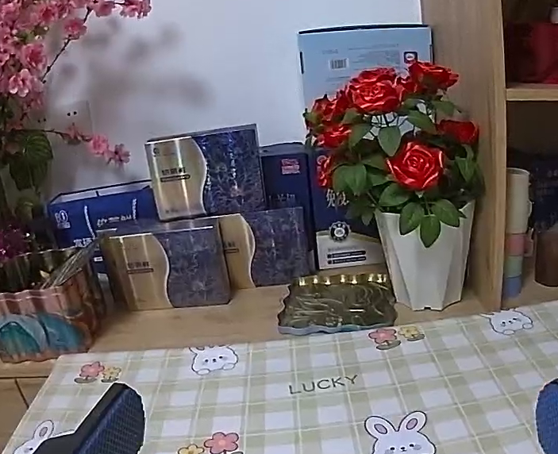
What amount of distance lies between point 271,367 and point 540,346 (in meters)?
0.389

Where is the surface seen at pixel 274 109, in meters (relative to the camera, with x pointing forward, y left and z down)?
(1.033, 0.013, -0.253)

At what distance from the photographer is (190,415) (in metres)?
0.586

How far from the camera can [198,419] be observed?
1.891 ft

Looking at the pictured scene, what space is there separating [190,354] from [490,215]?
52.5 centimetres

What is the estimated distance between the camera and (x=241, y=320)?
2.886 ft

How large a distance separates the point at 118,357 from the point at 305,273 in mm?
420

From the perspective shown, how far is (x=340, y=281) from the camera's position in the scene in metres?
0.972

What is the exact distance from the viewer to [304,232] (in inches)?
37.72

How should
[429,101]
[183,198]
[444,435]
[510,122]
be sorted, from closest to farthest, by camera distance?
[444,435] < [429,101] < [183,198] < [510,122]

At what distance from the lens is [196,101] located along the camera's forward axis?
1031mm

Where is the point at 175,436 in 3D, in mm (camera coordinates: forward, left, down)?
(548, 131, 251)

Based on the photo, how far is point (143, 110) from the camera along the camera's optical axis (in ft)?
3.411

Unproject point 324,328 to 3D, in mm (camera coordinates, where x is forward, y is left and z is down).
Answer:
(795, -73, 169)

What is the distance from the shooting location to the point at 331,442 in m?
0.511

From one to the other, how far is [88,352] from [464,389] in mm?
586

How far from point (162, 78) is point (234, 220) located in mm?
365

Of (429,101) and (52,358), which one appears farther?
(52,358)

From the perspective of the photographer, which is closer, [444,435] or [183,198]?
[444,435]

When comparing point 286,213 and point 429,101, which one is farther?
point 286,213

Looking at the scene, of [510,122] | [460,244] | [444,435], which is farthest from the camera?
[510,122]

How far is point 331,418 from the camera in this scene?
549 mm

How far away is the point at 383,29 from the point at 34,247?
0.859 meters
